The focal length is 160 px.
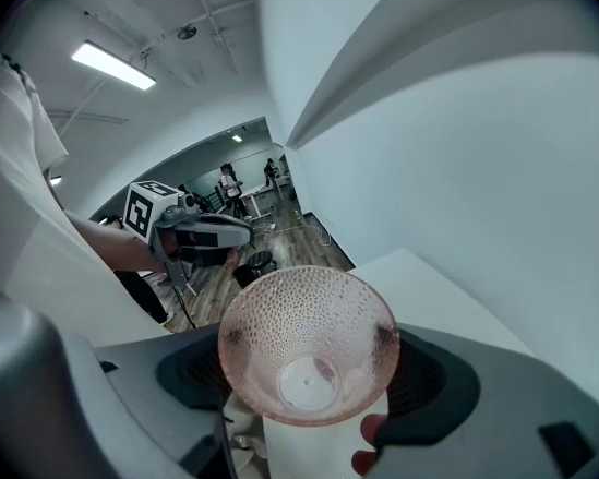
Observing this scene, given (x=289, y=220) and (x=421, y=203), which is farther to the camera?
(x=289, y=220)

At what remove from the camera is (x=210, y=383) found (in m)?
0.051

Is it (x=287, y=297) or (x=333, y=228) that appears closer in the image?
(x=287, y=297)

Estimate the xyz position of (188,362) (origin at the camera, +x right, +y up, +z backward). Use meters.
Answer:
(-0.042, -0.045, -0.046)

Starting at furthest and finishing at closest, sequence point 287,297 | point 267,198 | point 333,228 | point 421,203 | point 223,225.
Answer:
point 267,198 → point 333,228 → point 421,203 → point 223,225 → point 287,297

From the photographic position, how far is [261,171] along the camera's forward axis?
16.582 ft

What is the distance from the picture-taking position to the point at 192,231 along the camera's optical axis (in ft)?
0.634

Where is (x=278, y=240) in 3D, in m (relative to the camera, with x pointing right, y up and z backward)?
(-0.385, -0.020, -3.050)

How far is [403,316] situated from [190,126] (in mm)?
4082

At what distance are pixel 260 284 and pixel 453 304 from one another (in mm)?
513

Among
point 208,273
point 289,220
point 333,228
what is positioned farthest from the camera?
point 289,220

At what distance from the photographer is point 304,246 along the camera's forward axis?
8.465 ft

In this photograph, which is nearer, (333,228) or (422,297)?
(422,297)

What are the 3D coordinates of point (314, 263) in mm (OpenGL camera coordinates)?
(195, -310, -2101)

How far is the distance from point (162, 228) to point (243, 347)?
0.663 ft

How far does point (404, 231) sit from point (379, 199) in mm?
233

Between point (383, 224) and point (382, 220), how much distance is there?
2.0 cm

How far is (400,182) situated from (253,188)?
518.1cm

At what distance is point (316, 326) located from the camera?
7.9cm

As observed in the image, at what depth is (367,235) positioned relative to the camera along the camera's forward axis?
1119 millimetres

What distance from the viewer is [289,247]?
2.711 m

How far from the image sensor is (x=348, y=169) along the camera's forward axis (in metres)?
1.065

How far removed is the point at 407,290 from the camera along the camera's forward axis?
42.1 centimetres
